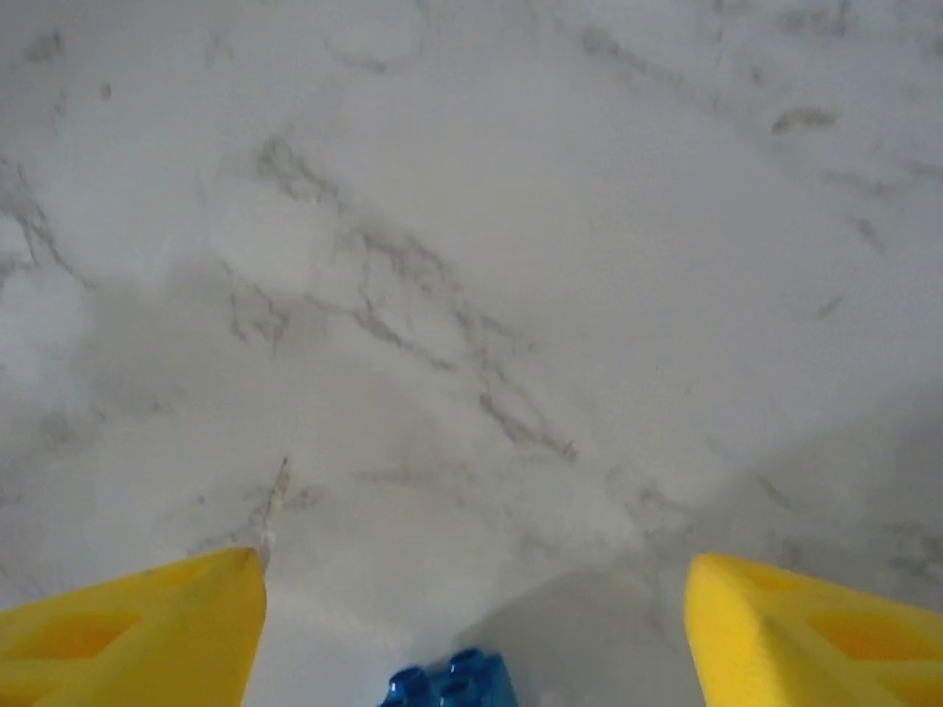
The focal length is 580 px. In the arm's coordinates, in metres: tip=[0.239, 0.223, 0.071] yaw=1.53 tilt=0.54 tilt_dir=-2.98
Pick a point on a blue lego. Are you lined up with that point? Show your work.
Blue lego: at (473, 678)
Spot straight below the gripper: (504, 517)
Gap right in the picture ≈ -0.007 m
Gap up in the picture ≈ -0.036 m
Picture right, in the arm's axes = (cos(yaw), sin(yaw)) = (cos(1.53), sin(1.53)) = (0.041, 0.999)
Picture up, in the arm's axes = (-sin(yaw), cos(yaw)) = (-0.999, 0.041)
Move = gap right × picture right + gap up × picture up = -0.007 × (0.041, 0.999) + (-0.036) × (-0.999, 0.041) = (0.036, -0.008) m
Goal = tip + move = (0.239, 0.223) + (0.036, -0.008) = (0.275, 0.215) m
Length of the move = √(0.036² + (-0.008)²) = 0.037 m
Lined up (within 0.02 m)? 0.037 ≥ 0.02, so no
